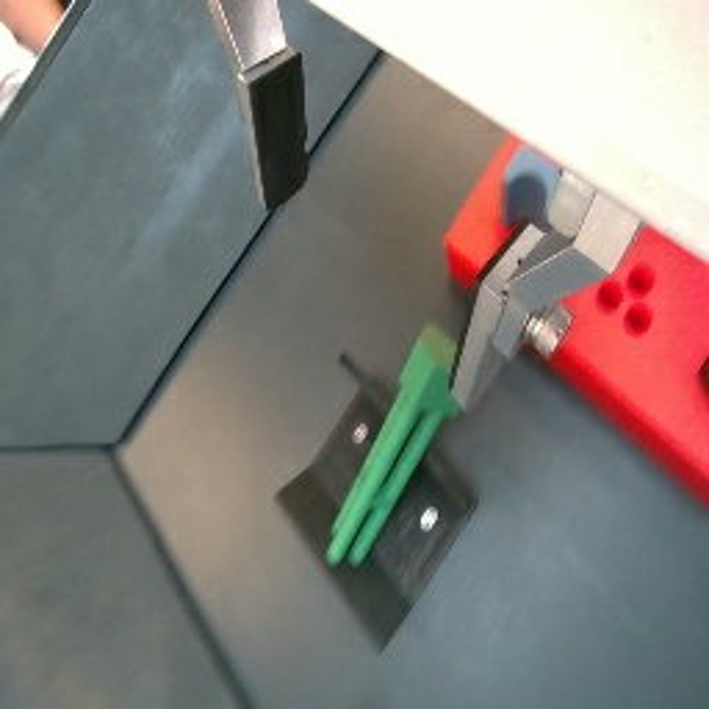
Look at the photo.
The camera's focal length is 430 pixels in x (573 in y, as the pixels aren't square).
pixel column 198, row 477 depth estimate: 0.418 m.
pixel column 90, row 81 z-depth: 0.382 m.
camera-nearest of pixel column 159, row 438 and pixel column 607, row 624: Pixel column 607, row 624.
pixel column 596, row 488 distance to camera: 0.315 m.
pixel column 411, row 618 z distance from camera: 0.338 m.
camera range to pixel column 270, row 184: 0.151 m.
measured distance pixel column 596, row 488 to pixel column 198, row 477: 0.344 m.
